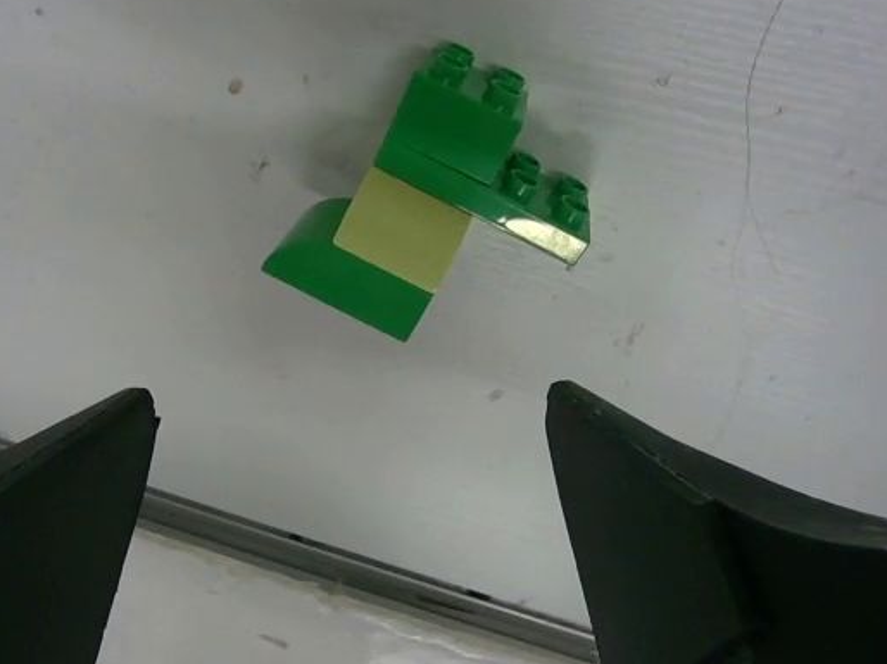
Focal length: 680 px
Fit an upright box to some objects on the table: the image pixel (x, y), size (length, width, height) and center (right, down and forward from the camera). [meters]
- green toy block: [466, 118], [0.031, 0.025, 0.033], [0.007, -0.064, 0.190] m

